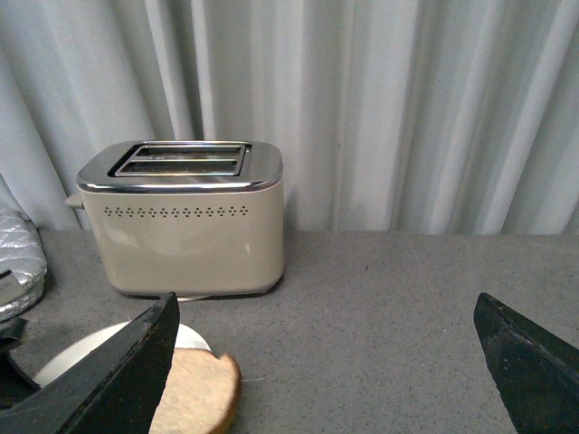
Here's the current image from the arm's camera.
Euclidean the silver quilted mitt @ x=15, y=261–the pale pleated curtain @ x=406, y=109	62.4 cm
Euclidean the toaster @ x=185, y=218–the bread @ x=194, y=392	19.2 cm
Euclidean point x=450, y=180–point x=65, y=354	62.4 cm
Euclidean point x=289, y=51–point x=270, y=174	22.0 cm
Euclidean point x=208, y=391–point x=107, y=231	23.3 cm
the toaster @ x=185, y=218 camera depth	42.8 cm
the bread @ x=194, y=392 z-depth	33.6 cm
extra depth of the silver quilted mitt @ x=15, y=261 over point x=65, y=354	10.4 cm
